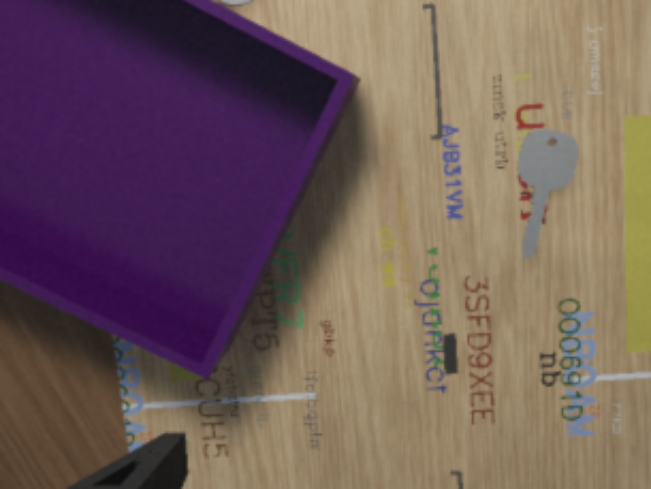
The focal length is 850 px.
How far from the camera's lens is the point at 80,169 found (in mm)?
394

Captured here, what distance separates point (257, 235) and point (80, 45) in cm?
11.3

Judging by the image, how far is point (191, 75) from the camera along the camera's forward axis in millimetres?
383

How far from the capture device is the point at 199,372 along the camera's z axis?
357 millimetres

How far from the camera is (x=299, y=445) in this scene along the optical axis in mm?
409

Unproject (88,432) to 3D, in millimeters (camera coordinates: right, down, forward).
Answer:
(-115, 92, 417)

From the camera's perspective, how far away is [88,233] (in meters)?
0.398

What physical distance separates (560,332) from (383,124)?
0.126 m

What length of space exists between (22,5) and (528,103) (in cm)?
22.5

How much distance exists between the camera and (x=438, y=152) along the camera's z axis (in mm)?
381

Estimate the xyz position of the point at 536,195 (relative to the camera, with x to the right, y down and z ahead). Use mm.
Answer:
(95, -22, 377)

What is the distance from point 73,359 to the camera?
1.352 feet

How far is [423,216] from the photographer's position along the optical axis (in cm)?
38.6
